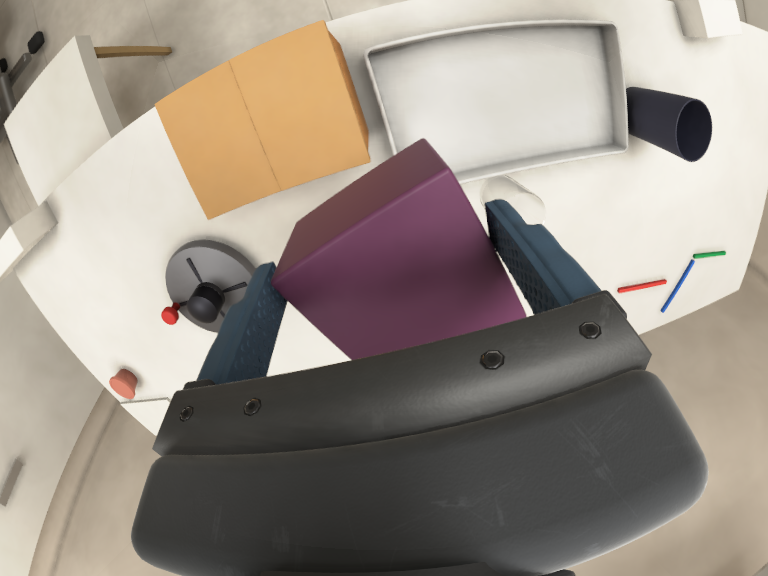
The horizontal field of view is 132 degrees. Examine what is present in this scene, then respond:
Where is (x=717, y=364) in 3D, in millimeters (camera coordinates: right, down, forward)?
(1368, 314, 852)

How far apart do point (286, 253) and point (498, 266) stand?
9.9 centimetres

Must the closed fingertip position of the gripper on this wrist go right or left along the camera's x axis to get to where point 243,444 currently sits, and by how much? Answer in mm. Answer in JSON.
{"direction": "left", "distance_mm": 26}

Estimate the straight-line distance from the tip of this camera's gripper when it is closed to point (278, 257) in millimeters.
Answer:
352

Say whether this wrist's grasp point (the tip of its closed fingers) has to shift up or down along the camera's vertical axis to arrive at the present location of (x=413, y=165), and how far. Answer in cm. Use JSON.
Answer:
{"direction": "up", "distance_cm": 3.5}

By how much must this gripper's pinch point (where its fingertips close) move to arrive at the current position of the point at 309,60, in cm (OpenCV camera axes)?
(-5.7, -16.2, 6.5)

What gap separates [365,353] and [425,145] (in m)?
0.108

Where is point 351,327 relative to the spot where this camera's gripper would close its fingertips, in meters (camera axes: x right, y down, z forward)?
(-0.014, 0.037, 0.005)

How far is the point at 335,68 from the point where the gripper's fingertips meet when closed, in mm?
174

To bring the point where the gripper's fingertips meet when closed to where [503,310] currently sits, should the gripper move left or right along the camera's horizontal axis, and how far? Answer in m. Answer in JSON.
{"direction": "right", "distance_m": 0.059}

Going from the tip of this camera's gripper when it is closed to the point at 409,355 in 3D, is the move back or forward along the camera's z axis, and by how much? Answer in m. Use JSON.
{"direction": "back", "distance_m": 0.086}

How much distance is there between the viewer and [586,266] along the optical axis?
0.496 metres

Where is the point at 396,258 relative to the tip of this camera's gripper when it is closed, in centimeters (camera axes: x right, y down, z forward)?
(0.7, 0.6, -1.6)

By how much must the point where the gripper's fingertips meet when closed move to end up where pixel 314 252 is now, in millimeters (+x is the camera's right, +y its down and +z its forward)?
(-27, 3, -18)

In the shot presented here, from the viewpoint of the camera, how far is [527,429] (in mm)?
45

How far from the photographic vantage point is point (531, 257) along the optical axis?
0.327ft

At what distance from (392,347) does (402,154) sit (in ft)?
0.324

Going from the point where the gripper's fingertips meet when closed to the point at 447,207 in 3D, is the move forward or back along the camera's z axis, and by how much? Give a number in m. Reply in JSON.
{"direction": "back", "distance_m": 0.029}

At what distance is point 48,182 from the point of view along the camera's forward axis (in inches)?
22.08

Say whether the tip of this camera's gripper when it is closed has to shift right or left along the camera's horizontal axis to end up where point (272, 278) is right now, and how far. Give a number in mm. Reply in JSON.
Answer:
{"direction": "left", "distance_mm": 48}
